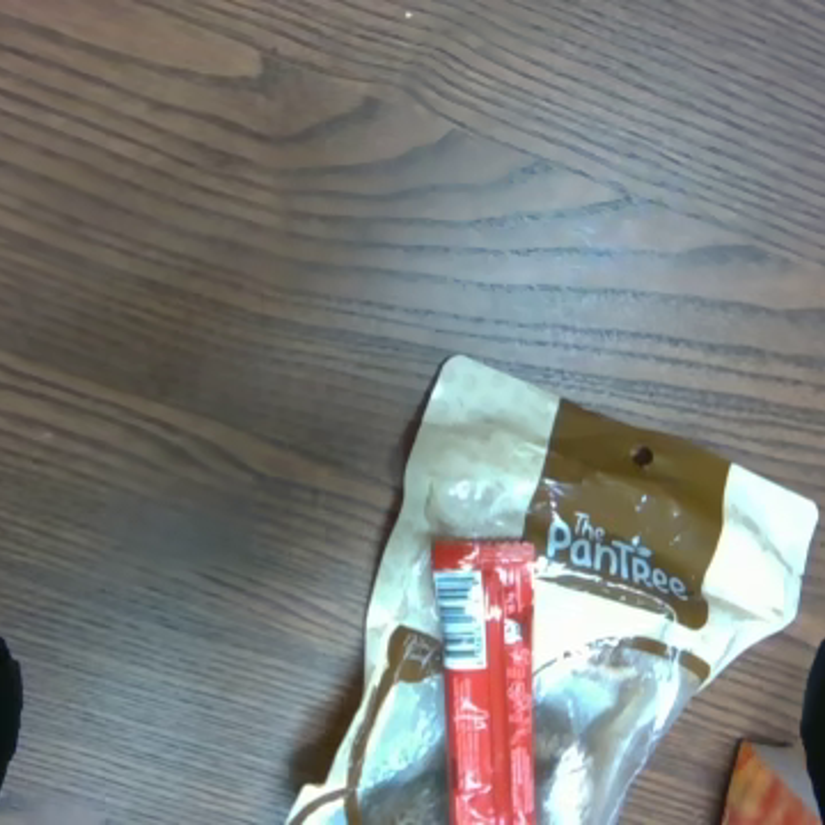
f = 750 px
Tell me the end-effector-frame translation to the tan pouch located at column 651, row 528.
right: 0.087 metres / down: 0.075 metres / forward: 0.142 metres
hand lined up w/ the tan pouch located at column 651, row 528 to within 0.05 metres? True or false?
false
